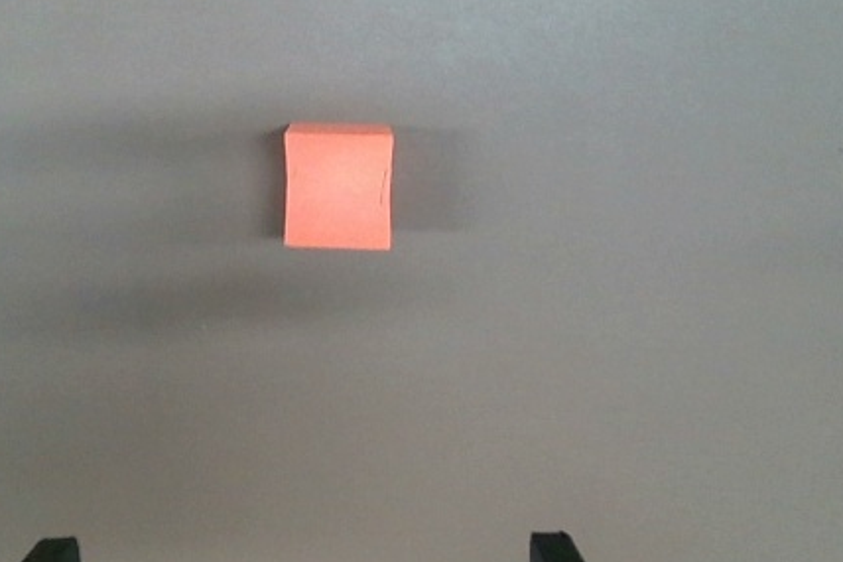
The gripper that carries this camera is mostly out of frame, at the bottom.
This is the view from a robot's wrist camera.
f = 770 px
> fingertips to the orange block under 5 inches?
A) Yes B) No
B
